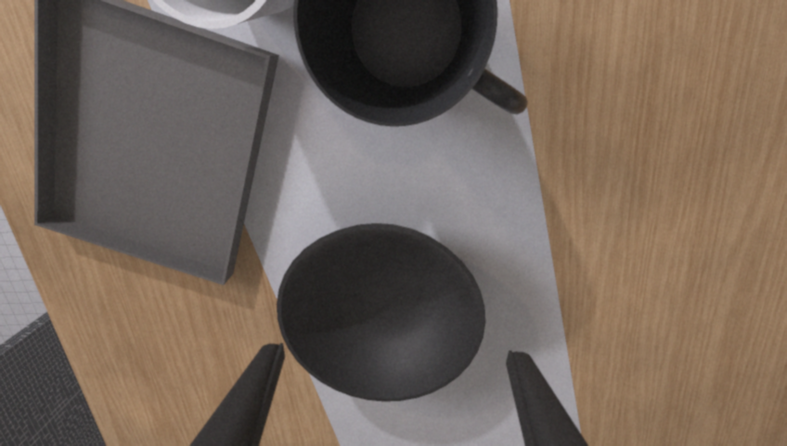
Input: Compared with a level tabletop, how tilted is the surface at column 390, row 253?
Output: 5 degrees
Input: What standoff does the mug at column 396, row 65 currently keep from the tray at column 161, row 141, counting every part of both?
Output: 2 inches
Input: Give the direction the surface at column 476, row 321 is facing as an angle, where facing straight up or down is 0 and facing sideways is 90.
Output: 69 degrees
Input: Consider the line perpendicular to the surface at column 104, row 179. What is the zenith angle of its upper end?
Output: 0 degrees
